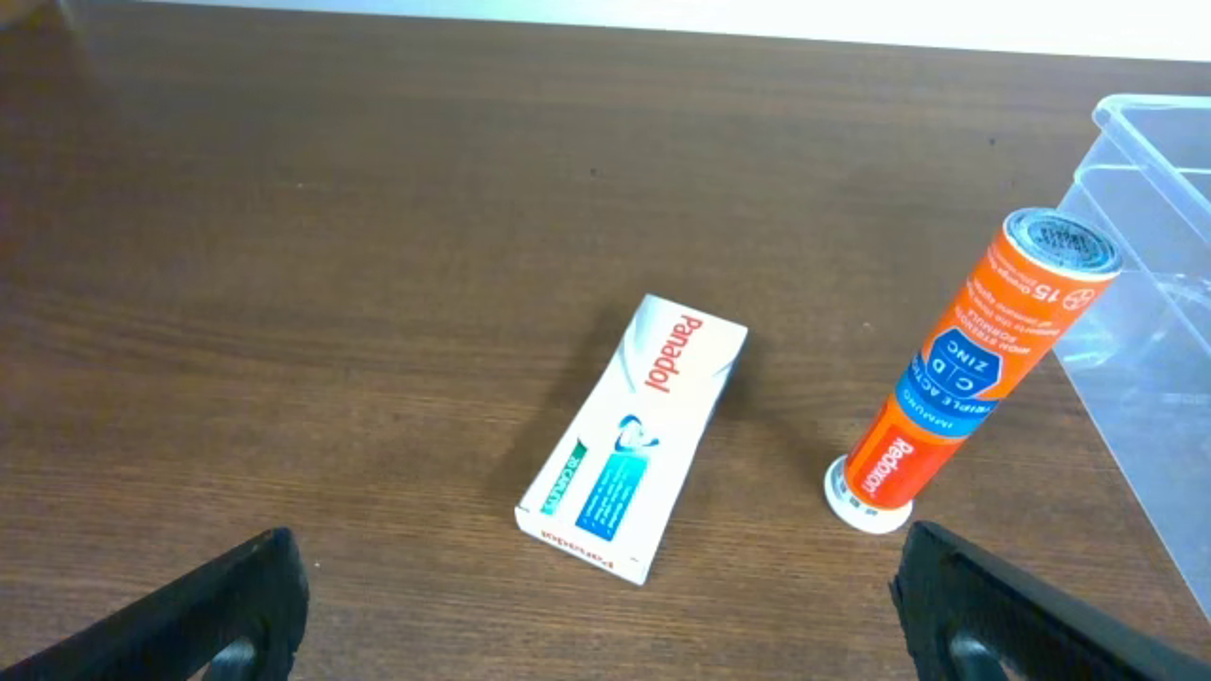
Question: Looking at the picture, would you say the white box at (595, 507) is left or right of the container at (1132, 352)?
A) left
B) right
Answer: A

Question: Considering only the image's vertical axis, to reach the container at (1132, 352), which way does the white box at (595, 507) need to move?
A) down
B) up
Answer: B

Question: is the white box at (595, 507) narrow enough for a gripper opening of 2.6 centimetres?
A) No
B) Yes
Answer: A

